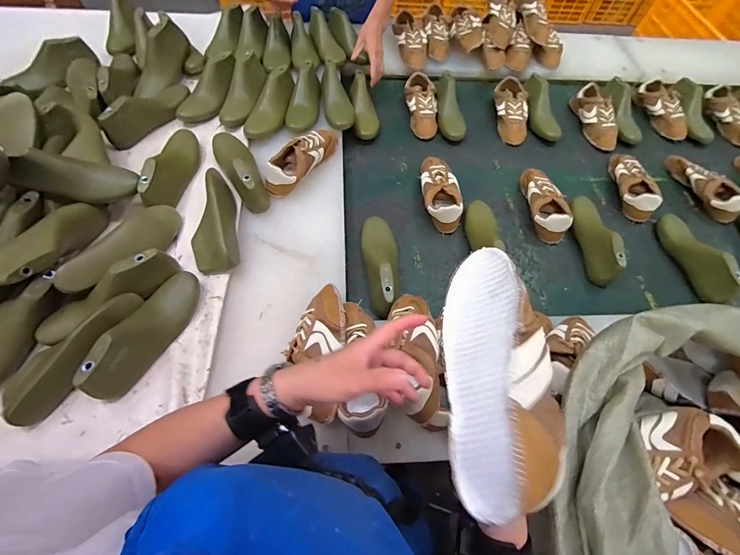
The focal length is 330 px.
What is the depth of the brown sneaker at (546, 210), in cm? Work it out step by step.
Opposite edges: (532, 168), (559, 242)
True span across the line of sight ~ 19.8 cm
Span in pixels = sqrt((559 - 532)**2 + (242 - 168)**2) = 79 px
Distance = focal length * true span / span in pixels = 330 * 19.8 / 79 = 82.7 cm
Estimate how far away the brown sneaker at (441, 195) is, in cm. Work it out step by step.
Opposite edges: (431, 156), (451, 233)
True span across the line of sight ~ 20.0 cm
Span in pixels = sqrt((451 - 431)**2 + (233 - 156)**2) = 80 px
Distance = focal length * true span / span in pixels = 330 * 20.0 / 80 = 82.5 cm
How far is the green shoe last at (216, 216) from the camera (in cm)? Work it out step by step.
Opposite edges: (210, 168), (216, 274)
True span across the line of sight ~ 21.9 cm
Span in pixels = sqrt((216 - 210)**2 + (274 - 168)**2) = 106 px
Distance = focal length * true span / span in pixels = 330 * 21.9 / 106 = 68.2 cm
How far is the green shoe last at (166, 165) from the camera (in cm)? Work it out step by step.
Opposite edges: (190, 130), (145, 206)
True span across the line of sight ~ 19.4 cm
Span in pixels = sqrt((190 - 145)**2 + (206 - 130)**2) = 88 px
Distance = focal length * true span / span in pixels = 330 * 19.4 / 88 = 72.7 cm
